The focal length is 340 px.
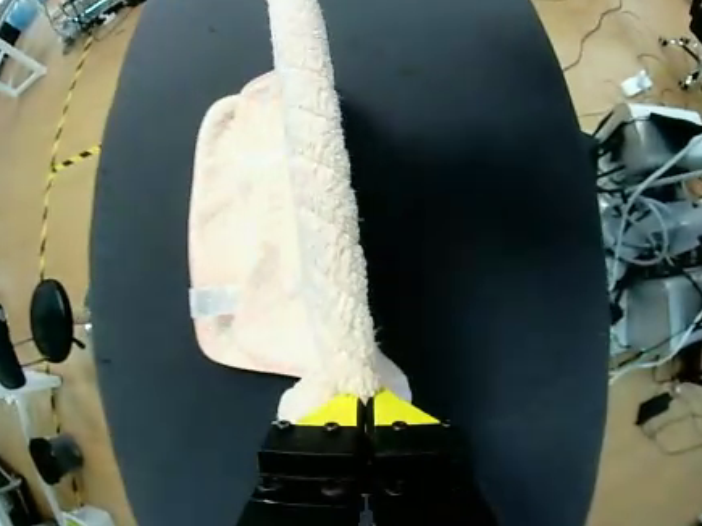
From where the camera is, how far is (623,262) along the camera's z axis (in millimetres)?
822

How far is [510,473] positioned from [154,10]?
0.910 m

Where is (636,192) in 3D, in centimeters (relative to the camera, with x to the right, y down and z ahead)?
(80.9, -19.7, 70.5)

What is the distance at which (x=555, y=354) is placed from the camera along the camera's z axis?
314 millimetres

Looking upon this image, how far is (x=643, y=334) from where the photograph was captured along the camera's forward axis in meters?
0.761

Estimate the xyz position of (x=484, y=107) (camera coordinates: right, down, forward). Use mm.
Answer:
(154, -180, 344)

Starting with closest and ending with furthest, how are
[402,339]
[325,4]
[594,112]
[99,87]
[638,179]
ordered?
[402,339] < [325,4] < [638,179] < [594,112] < [99,87]

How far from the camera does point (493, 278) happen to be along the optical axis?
1.083 ft

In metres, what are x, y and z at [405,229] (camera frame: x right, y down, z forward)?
(0.056, -0.034, 0.344)

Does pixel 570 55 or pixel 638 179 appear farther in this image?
pixel 570 55

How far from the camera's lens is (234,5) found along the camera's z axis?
0.400 meters

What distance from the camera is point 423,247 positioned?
34.0 cm

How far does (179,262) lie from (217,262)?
5.7 cm

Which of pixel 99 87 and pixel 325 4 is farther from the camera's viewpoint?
pixel 99 87

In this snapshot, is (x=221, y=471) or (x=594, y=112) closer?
(x=221, y=471)

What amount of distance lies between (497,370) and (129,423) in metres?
0.472

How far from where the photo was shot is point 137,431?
358mm

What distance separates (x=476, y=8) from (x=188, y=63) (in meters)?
0.421

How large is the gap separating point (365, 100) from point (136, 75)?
1.274ft

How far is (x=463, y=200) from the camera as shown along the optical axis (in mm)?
339

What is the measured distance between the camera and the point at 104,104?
129.5cm

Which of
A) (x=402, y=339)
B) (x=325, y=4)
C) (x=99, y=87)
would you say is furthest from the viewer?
(x=99, y=87)

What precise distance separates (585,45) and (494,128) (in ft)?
4.411
